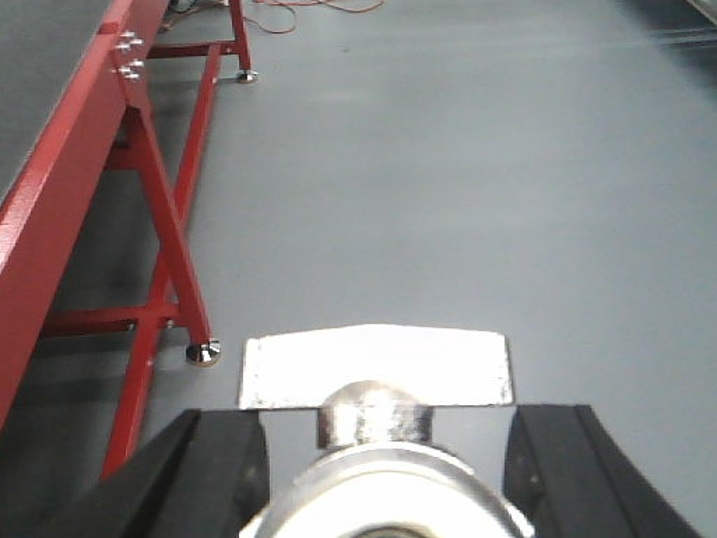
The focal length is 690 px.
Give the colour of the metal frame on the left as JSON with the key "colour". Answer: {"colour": "red"}
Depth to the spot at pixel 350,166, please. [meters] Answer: Approximately 1.98 metres.
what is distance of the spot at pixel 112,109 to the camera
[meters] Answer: 0.98 metres.
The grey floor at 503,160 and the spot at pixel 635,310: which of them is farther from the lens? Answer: The grey floor at 503,160 is further.
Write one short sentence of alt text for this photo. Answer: A gripper points towards an open stretch of grey floor beside a red metal frame.
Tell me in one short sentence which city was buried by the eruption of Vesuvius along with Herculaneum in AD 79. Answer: Pompeii was buried along with Herculaneum in AD 79.
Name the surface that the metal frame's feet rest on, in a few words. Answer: a smooth grey floor
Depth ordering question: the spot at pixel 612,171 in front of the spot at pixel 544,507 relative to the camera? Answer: no
